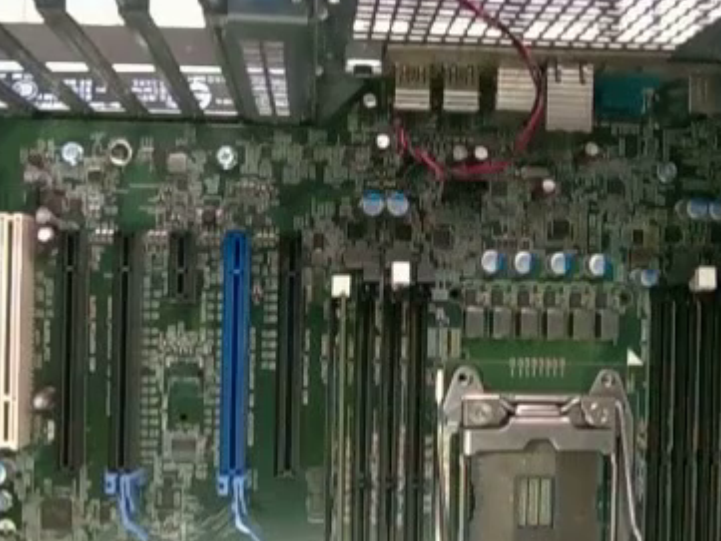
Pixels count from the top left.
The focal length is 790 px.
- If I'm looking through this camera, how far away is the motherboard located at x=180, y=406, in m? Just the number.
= 0.296
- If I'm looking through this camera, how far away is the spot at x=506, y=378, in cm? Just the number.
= 30.5
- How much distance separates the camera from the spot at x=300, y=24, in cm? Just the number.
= 19.9
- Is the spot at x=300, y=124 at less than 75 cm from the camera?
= Yes
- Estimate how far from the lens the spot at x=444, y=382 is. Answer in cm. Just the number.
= 30.2
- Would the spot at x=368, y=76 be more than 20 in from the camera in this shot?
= No
